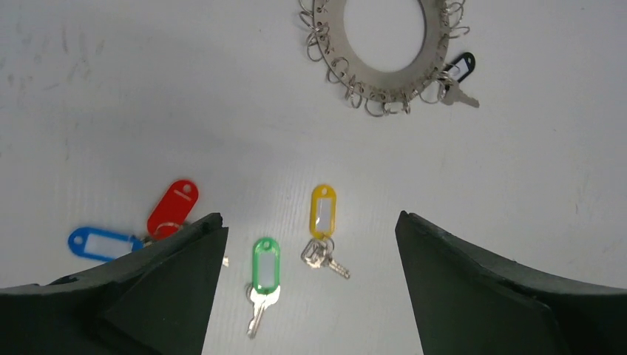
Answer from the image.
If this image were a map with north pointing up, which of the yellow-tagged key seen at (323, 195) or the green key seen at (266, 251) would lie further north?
the yellow-tagged key
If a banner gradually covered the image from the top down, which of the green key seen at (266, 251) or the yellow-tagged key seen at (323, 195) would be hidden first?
the yellow-tagged key
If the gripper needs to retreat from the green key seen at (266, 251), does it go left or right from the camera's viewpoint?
right
